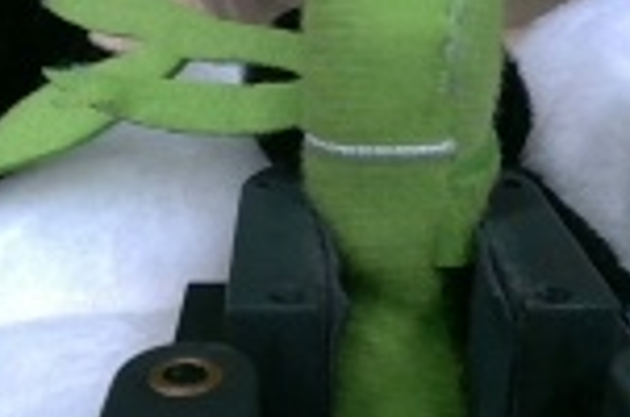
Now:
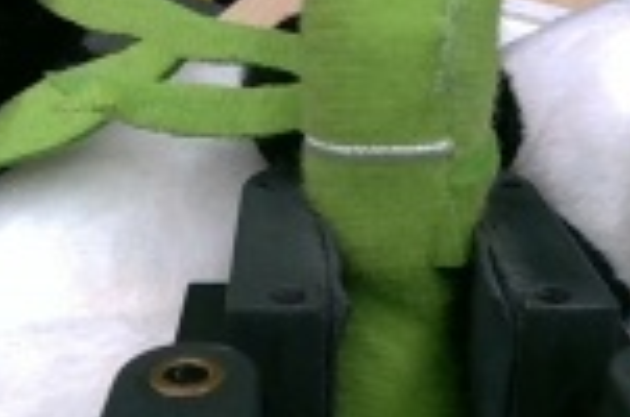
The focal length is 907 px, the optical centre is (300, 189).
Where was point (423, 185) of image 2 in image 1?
moved
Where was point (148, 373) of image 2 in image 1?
on the gripper
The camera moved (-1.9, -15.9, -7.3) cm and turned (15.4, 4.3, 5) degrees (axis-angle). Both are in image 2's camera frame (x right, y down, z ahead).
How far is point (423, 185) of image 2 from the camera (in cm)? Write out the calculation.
Same point in image 1: it moved, so can't triangulate
Depth ≈ 8.6 cm
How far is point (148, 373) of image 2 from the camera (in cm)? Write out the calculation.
Same point in image 1: it moves with the camera, so can't triangulate
Depth ≈ 7.0 cm
